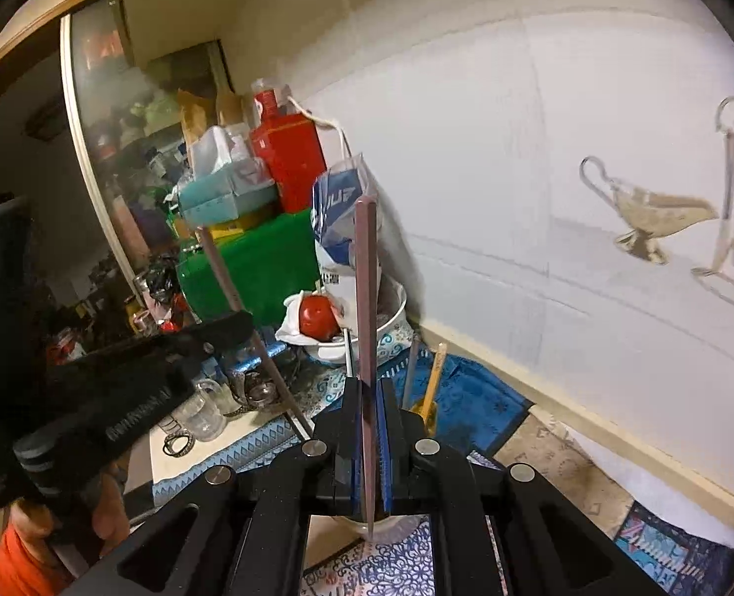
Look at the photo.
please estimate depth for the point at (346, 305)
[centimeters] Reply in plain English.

Looks like 42.7 cm.

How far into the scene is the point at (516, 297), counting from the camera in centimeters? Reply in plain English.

Roughly 34.0 cm from the viewpoint.

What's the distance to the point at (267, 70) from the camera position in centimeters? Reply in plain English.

I'd say 53.6 cm.

